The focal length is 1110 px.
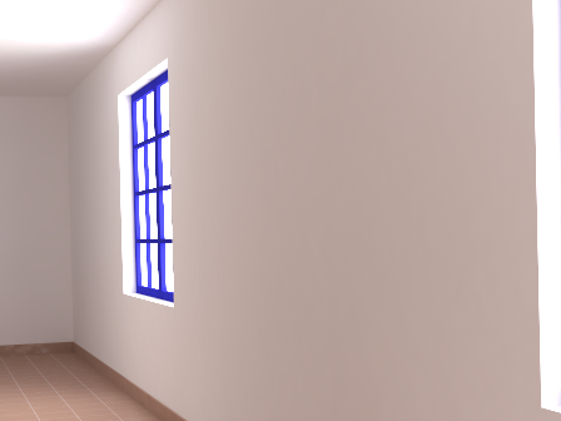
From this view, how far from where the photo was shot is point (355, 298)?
367cm

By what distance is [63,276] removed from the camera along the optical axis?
10821 millimetres

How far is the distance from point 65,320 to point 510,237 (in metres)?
8.60

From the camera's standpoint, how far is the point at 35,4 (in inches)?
257

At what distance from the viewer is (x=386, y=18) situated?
3391 millimetres

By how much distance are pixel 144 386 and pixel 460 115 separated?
4769 mm

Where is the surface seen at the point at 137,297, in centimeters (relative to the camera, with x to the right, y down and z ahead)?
(-97, 59, 748)

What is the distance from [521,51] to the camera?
2638 millimetres

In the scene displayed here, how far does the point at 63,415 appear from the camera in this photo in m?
6.97

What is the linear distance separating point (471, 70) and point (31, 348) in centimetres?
852

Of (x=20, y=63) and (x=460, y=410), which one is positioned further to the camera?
(x=20, y=63)

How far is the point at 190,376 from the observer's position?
5987mm

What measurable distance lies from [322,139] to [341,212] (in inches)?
12.2

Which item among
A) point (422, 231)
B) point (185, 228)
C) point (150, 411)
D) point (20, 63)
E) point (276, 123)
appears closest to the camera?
point (422, 231)

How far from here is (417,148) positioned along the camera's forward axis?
3192 mm

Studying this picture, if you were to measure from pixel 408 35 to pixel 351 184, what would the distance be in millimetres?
630

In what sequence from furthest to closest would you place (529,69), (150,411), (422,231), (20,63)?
(20,63) > (150,411) > (422,231) > (529,69)

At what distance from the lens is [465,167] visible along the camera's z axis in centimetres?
291

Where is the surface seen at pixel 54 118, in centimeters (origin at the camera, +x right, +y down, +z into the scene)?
(-221, -90, 1084)

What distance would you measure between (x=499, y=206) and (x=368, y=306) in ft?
2.98

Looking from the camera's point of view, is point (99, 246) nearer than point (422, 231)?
No

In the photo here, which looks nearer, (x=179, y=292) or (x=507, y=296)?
(x=507, y=296)

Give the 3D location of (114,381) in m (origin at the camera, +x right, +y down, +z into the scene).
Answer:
(-1.26, 1.30, 8.40)
